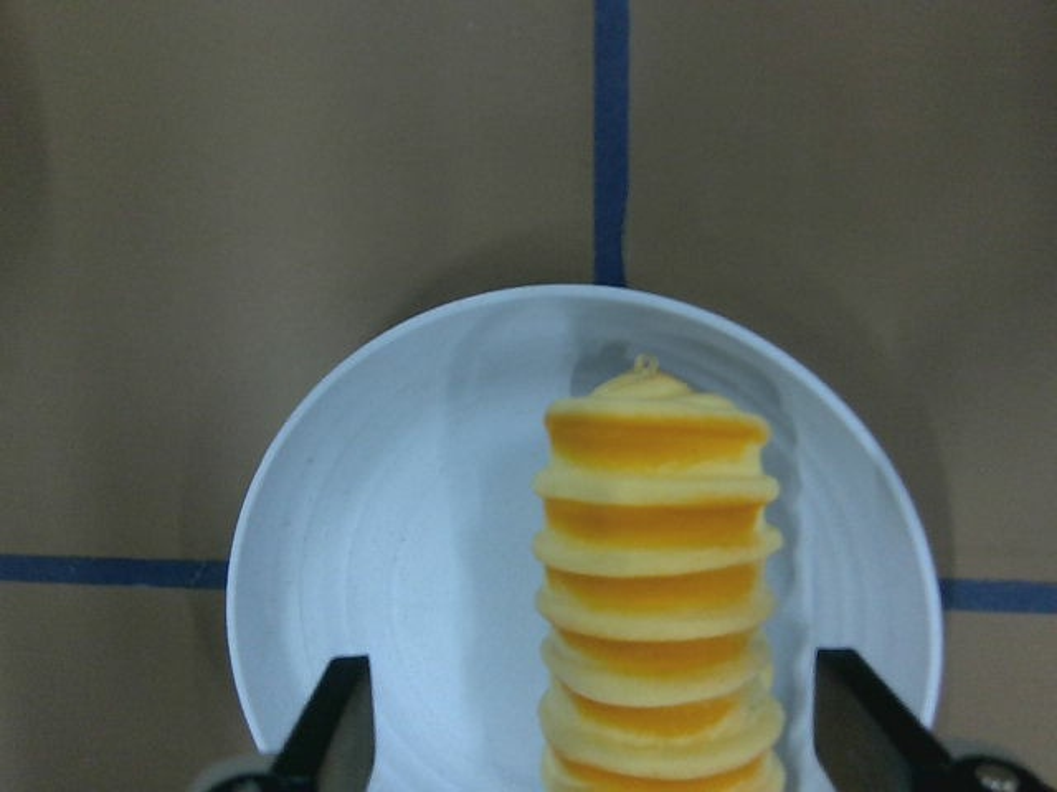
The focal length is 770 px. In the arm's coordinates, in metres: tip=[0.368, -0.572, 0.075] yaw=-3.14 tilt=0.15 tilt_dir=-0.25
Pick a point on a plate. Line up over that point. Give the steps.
Plate: at (390, 518)
Spot straight below the gripper: (598, 615)
Offset right in the picture ≈ -0.068 m
Offset up in the picture ≈ 0.014 m
Picture right, in the arm's axes = (cos(yaw), sin(yaw)) = (cos(-3.14), sin(-3.14)) = (-1.000, -0.002)
Picture up, in the arm's axes = (-sin(yaw), cos(yaw)) = (0.002, -1.000)
Move = offset right · picture right + offset up · picture up = -0.068 · (-1.000, -0.002) + 0.014 · (0.002, -1.000) = (0.068, -0.014) m
New position = tip + move = (0.368, -0.572) + (0.068, -0.014) = (0.436, -0.586) m
Length of the move = √(0.068² + (-0.014)²) = 0.069 m
Lined up before the move (within 0.02 m)? 0.069 ≥ 0.02, so no
